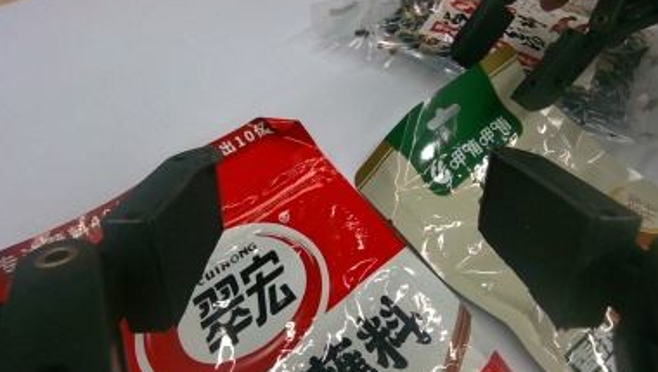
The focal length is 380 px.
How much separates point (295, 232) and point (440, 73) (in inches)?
6.47

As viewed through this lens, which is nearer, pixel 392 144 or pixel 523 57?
pixel 392 144

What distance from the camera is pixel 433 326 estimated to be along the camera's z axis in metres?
0.159

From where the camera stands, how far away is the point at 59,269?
66mm

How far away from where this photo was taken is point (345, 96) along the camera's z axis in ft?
0.824

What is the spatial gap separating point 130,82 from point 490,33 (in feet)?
0.763

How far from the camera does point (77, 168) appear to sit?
0.208 m

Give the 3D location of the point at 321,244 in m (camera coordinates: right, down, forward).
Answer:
(-0.004, 0.028, 0.180)

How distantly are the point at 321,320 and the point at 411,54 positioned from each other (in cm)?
19.1

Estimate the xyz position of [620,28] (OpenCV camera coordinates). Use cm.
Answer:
(13.2, -7.1, 16.9)

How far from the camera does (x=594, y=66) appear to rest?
0.834ft

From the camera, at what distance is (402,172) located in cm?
19.6

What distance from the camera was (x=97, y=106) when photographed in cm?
23.6

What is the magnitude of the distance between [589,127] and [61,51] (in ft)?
1.165

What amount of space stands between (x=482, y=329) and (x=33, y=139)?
0.862 ft

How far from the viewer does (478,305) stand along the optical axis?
0.170 m

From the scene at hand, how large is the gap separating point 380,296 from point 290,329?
0.042 metres

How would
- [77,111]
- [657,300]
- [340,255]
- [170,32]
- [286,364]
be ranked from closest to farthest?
1. [657,300]
2. [286,364]
3. [340,255]
4. [77,111]
5. [170,32]

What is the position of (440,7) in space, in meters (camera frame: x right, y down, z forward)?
(0.087, -0.139, 0.291)

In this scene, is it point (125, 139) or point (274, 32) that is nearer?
point (125, 139)

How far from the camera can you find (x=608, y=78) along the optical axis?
25.0cm

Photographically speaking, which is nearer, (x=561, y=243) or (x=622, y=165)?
(x=561, y=243)

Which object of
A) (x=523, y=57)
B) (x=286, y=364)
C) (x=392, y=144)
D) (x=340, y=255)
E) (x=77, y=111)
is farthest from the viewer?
(x=523, y=57)
